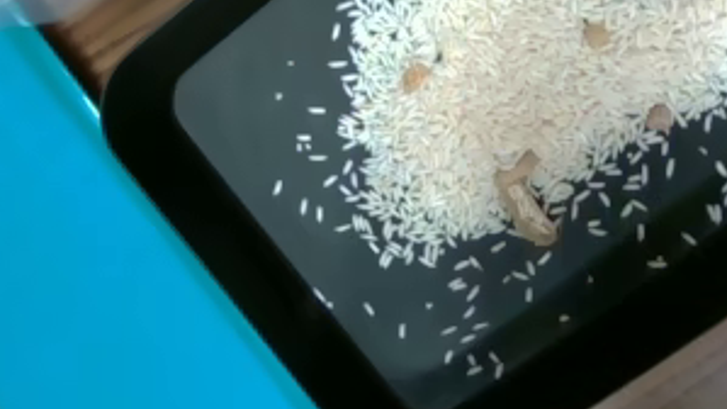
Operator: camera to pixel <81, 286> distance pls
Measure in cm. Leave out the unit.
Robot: 32.1
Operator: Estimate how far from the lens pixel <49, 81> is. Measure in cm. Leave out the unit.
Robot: 30.4
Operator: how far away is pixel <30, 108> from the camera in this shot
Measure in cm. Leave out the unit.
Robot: 30.8
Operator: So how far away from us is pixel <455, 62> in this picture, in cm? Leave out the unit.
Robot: 28.1
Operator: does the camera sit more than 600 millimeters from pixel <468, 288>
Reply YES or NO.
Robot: NO
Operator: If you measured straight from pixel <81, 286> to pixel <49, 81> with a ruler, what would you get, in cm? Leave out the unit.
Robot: 8.2
